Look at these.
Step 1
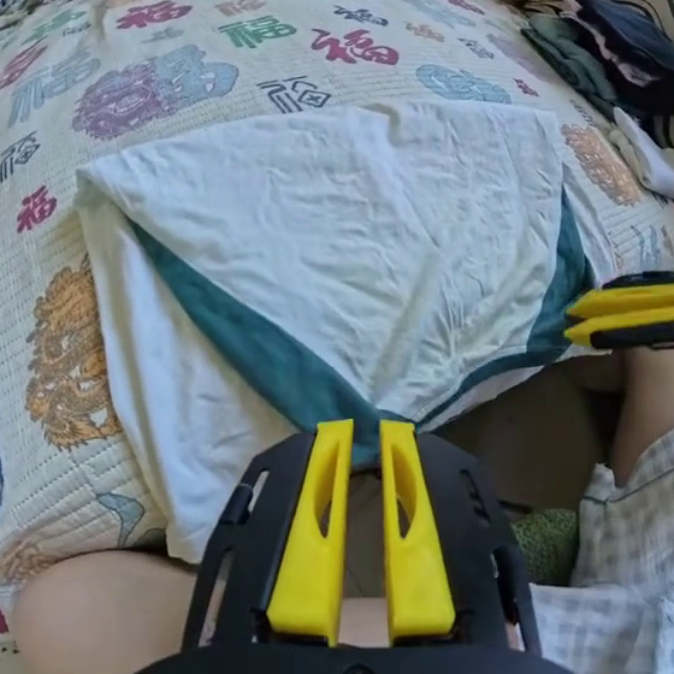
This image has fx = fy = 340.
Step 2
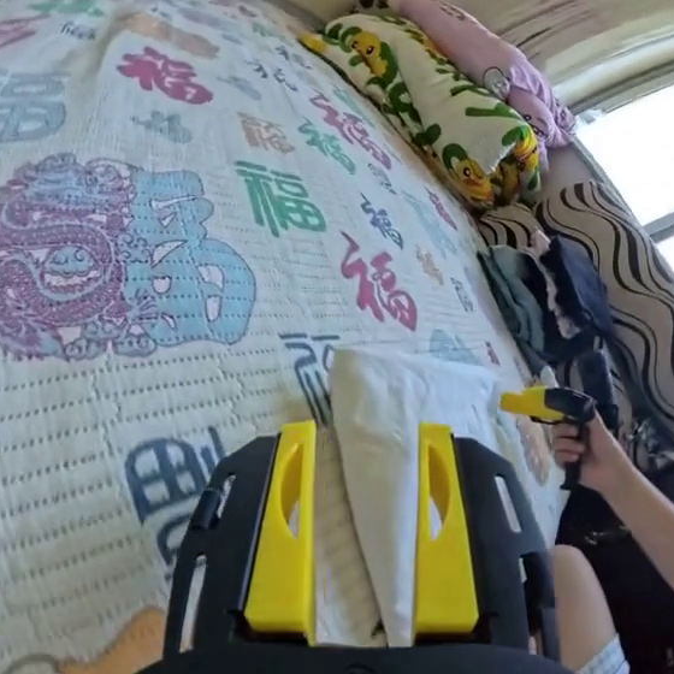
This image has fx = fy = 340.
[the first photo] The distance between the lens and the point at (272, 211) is twenty-eight centimetres.
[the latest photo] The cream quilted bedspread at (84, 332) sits seventeen centimetres from the camera.
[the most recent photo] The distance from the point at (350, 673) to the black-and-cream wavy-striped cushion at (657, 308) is one hundred thirty-six centimetres.
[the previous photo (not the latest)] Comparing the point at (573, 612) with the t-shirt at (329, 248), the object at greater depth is the t-shirt at (329, 248).
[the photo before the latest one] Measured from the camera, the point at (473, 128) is thirty-six centimetres away.
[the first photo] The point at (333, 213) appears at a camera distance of thirty centimetres.
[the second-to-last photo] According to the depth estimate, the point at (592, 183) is forty-four centimetres from the camera.
